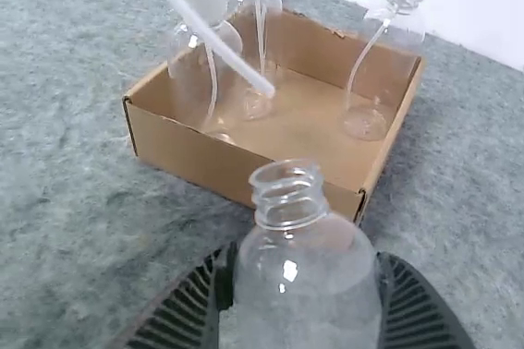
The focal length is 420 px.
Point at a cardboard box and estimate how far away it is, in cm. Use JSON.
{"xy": [305, 127], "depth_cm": 31.9}
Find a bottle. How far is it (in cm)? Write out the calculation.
Position in the image: (307, 301)
Edge pixels: (235, 277), (375, 277)
Apparent size = 375 - 235 = 140 px
Physical size ≈ 4.0 cm
Distance from the camera = focal length × physical size / apparent size = 420 × 4.0 / 140 = 12.0 cm
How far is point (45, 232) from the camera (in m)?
0.235
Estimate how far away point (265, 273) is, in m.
0.115
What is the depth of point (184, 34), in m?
0.215
